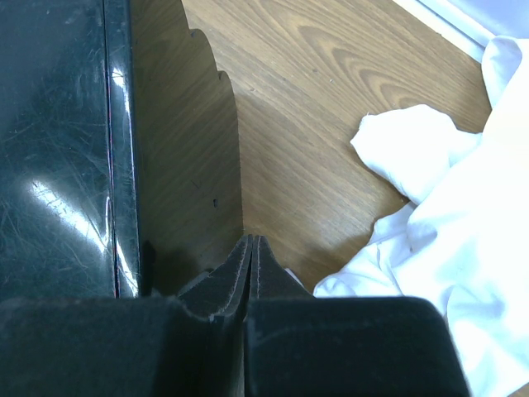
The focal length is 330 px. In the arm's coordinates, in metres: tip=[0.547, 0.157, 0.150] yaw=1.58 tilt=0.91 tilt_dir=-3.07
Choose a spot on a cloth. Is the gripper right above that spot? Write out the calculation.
Cloth: pixel (446, 208)
Spot straight below the gripper: (273, 228)
Error right in the picture ≈ 0.115 m
Error up in the picture ≈ 0.016 m
Picture right, in the arm's axes = (cos(yaw), sin(yaw)) = (cos(1.58), sin(1.58)) = (-0.009, 1.000)
Picture up, in the arm's axes = (-sin(yaw), cos(yaw)) = (-1.000, -0.009)
Move = error right * picture right + error up * picture up = 0.115 * (-0.009, 1.000) + 0.016 * (-1.000, -0.009) = (-0.017, 0.115) m
New position = tip + move = (0.547, 0.157) + (-0.017, 0.115) = (0.530, 0.272) m
Length of the move = sqrt((-0.017)^2 + 0.115^2) = 0.116 m
Lined up (within 0.02 m)? 0.116 >= 0.02, so no
